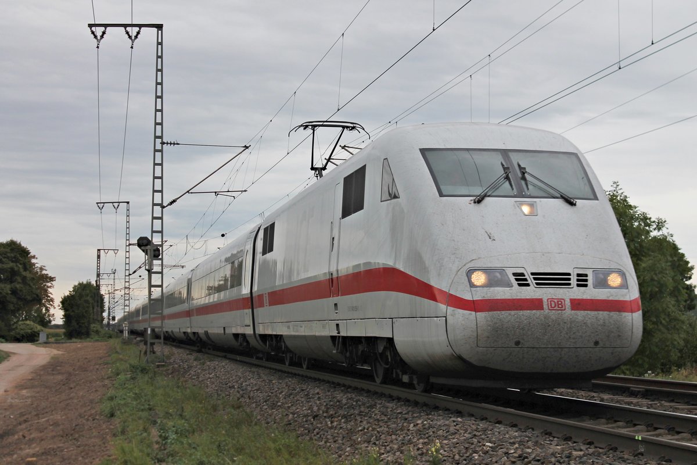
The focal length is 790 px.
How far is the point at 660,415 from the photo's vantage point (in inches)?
306

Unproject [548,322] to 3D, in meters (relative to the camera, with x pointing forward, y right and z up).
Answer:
(8.19, 2.07, -0.94)

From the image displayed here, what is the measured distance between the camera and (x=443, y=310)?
8.50 m

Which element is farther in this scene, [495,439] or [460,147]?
[460,147]

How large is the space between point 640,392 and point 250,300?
38.5ft

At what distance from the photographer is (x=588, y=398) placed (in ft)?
34.8

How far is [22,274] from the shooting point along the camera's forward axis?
73688 mm

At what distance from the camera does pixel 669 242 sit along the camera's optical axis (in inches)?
2226

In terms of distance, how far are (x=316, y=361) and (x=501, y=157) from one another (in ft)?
32.5

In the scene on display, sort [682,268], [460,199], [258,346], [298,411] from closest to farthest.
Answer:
[460,199]
[298,411]
[258,346]
[682,268]

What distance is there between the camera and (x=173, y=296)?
4266 cm

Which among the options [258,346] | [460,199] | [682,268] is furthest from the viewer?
[682,268]

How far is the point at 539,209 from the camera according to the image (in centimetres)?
910

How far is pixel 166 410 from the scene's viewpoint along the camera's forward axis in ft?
41.9

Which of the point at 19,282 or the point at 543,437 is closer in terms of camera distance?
the point at 543,437

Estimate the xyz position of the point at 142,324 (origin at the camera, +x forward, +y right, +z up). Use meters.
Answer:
(59.47, -15.54, -6.90)

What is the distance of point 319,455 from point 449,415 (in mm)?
1607

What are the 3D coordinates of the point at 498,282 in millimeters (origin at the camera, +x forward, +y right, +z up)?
(8297, 1575, -523)

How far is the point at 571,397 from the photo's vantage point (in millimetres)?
10898

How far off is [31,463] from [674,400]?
795cm

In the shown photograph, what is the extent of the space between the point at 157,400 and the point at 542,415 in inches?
323

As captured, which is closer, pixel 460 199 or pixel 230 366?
pixel 460 199

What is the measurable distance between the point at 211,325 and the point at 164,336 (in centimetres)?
2218
